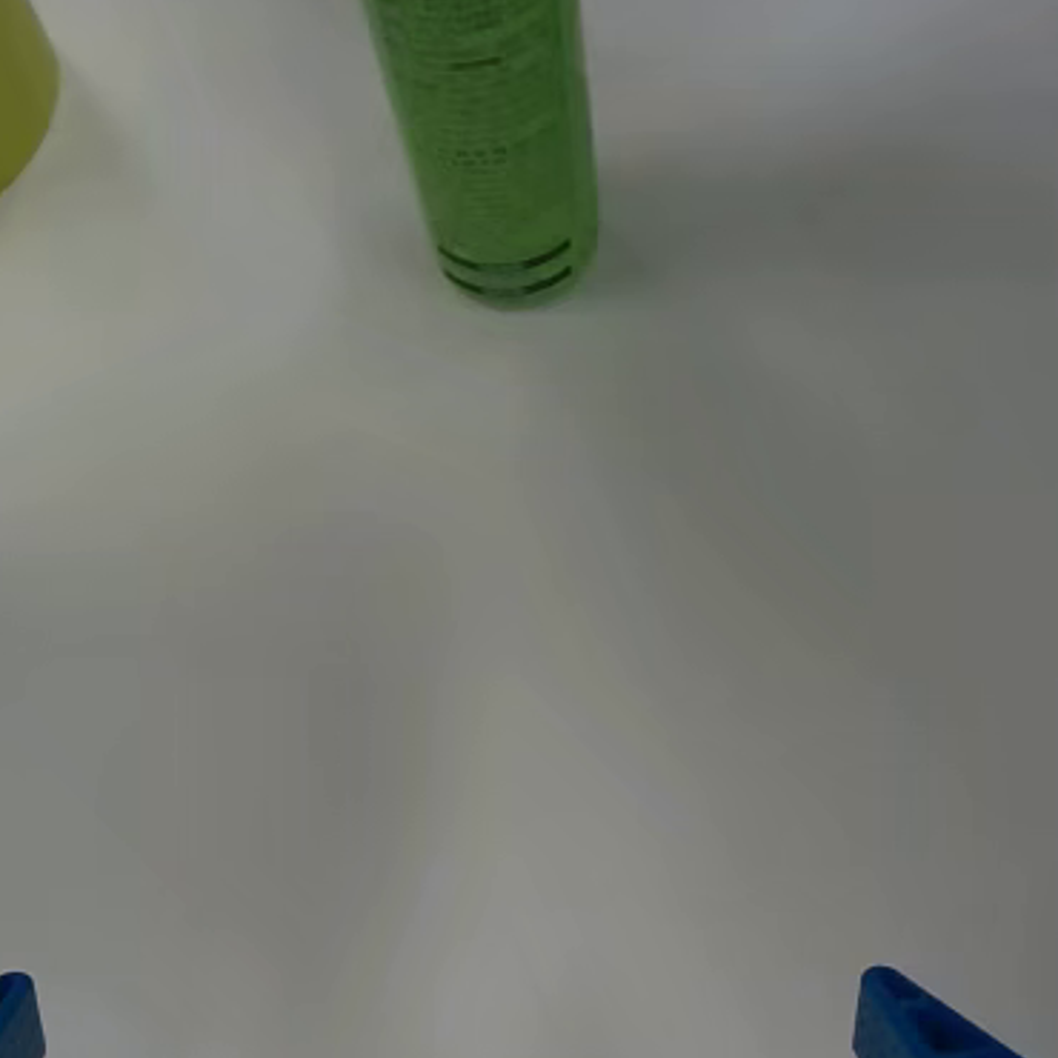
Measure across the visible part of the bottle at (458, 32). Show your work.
Actual span ≈ 6.0 cm
Endpoints: (372, 40), (580, 21)
Span in pixels = √((580 − 372)² + (40 − 21)²) = 209 px
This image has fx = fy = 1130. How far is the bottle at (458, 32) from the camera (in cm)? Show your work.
Distance = focal length × actual span / span in pixels = 1130 × 6.0 / 209 = 32.4 cm
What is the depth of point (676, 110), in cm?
43.4
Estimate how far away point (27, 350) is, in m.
0.457
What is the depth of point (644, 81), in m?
0.443
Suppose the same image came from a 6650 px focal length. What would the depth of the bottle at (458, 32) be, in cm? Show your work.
Distance = focal length × actual span / span in pixels = 6650 × 6.0 / 209 = 190.9 cm
